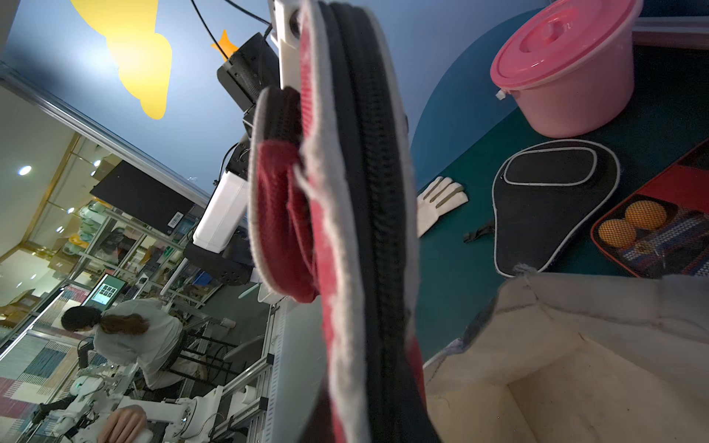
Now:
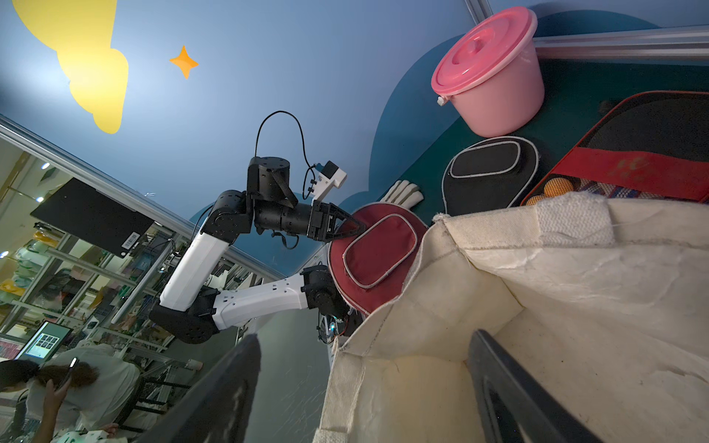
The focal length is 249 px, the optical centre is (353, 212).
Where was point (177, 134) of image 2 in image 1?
[217, 121]
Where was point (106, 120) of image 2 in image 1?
[152, 105]
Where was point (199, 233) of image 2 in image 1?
moved
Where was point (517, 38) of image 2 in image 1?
[611, 26]
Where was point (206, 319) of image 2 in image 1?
moved
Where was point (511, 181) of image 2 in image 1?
[581, 196]
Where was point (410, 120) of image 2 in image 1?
[458, 111]
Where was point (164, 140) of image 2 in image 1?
[205, 127]
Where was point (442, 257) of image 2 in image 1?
[517, 308]
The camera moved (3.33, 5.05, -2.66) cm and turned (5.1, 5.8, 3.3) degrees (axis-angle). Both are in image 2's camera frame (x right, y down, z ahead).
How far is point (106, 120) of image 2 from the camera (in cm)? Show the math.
Same point in image 1: (152, 105)
Lens distortion: small, but non-square pixels can throw off triangulation
Depth by eye ≈ 64.7 cm
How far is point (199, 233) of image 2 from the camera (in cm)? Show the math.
Same point in image 1: it moved, so can't triangulate
Depth by eye ≈ 42.4 cm
